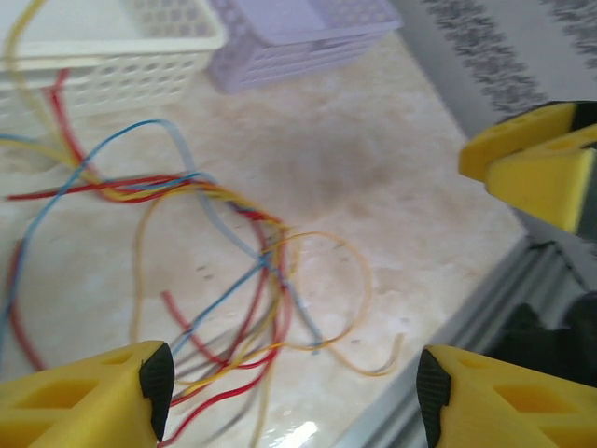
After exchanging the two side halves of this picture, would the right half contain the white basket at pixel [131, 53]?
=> Yes.
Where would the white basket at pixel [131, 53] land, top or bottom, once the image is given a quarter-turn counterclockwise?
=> Bottom.
